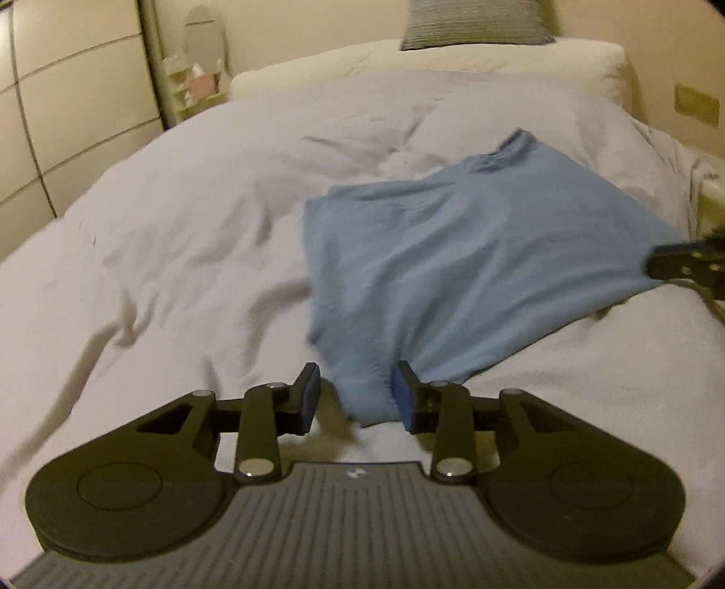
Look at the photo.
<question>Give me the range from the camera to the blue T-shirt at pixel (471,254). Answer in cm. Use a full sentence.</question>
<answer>The blue T-shirt at pixel (471,254) appears at a camera distance of 18.8 cm.</answer>
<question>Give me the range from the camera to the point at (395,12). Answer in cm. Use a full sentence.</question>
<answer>The point at (395,12) appears at a camera distance of 81.5 cm.</answer>
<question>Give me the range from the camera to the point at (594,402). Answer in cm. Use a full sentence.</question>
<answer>The point at (594,402) appears at a camera distance of 12.2 cm.</answer>
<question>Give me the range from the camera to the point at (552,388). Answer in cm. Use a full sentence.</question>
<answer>The point at (552,388) appears at a camera distance of 13.3 cm.</answer>
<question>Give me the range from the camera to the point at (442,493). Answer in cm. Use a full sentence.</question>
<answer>The point at (442,493) appears at a camera distance of 5.4 cm.</answer>
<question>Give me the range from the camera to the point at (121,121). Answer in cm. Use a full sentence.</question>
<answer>The point at (121,121) appears at a camera distance of 150.3 cm.</answer>
